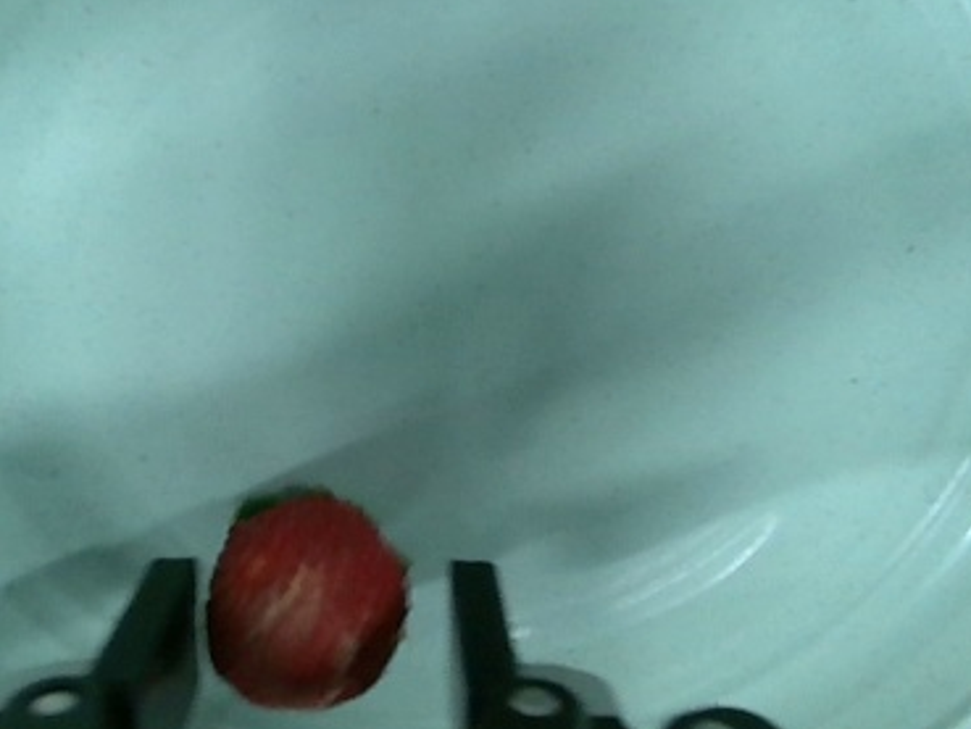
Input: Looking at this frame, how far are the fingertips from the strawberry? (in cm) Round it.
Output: 3 cm
